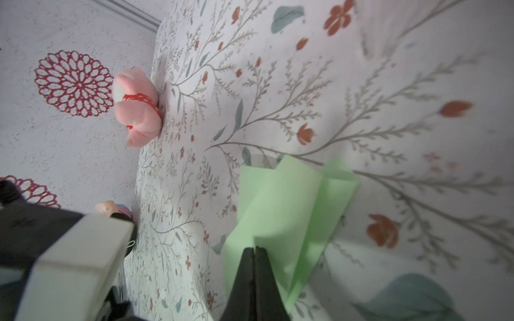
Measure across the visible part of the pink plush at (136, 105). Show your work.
True size: about 15.1 cm
Edge pixels: (129, 69), (144, 145)
Size in pixels = sqrt((144 - 129)^2 + (145 - 69)^2) = 77 px
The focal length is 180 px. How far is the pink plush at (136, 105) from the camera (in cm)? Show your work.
Depth = focal length * true size / size in pixels = 180 * 15.1 / 77 = 35.3 cm
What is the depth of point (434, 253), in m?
0.060
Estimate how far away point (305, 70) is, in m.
0.109
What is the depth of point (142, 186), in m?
0.464
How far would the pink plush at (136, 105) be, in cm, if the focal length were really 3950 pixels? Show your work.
Depth = focal length * true size / size in pixels = 3950 * 15.1 / 77 = 774.6 cm
